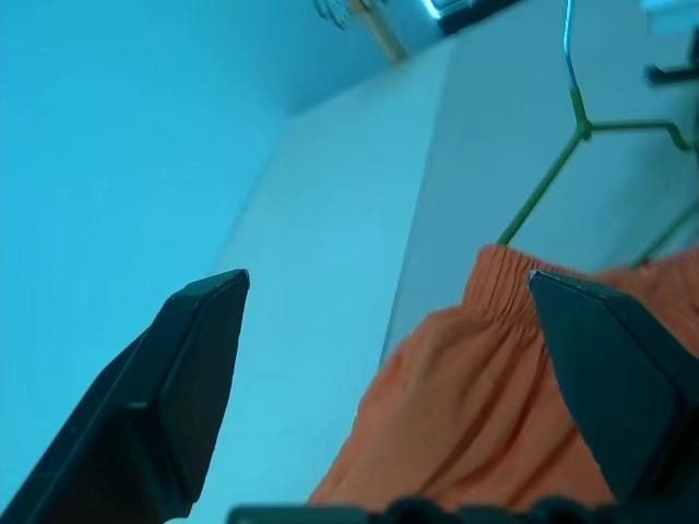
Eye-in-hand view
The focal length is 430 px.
Pixel (441, 182) vs pixel (201, 416): is the first one farther from the camera? yes
What distance is pixel (147, 391) from the camera at? Use centimetres. roughly 6.1 centimeters
So how far away from us is pixel (413, 285) in this picture? Use centimetres. roughly 40.9 centimeters
